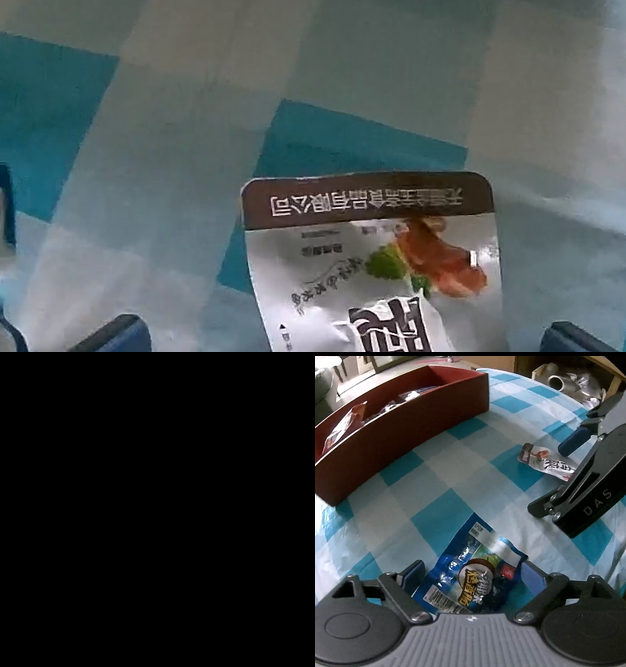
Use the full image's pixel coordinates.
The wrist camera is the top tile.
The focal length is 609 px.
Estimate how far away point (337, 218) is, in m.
0.128
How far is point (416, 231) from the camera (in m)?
0.130
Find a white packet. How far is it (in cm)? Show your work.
Position in the image: (390, 337)
Edge pixels: (271, 343), (501, 318)
Apparent span = sqrt((501 - 271)^2 + (343 - 318)^2) = 231 px
True span ≈ 5.2 cm
Distance = focal length * true span / apparent span = 609 * 5.2 / 231 = 13.7 cm
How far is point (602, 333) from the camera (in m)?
0.151
